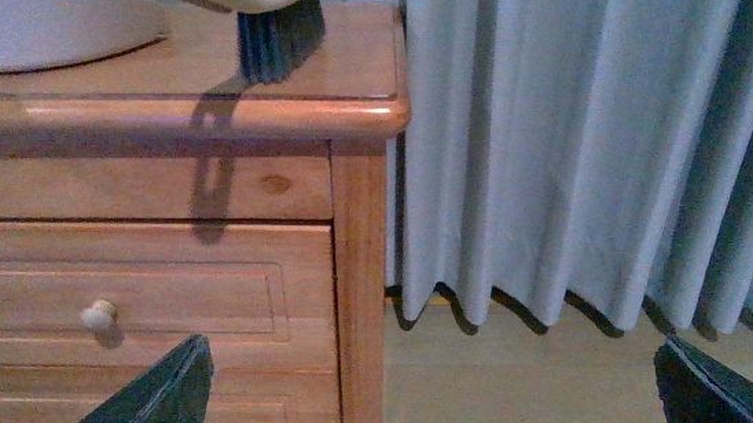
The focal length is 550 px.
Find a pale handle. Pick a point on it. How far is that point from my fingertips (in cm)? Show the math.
Where the fingertips would meet: pixel (427, 355), depth ≈ 10.0 cm
Pale handle: pixel (99, 319), depth ≈ 43.2 cm
Forward = object depth - fingertip depth = 43.2 - 10.0 = 33.2 cm
Right of the fingertips ≈ -23.4 cm
Down from the fingertips ≈ 4.6 cm
Total distance = √(forward² + right² + down²) = √(33.2² + (-23.4)² + 4.6²) = 40.9 cm
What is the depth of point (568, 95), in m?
0.735
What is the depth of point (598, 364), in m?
0.856
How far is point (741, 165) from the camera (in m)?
0.788
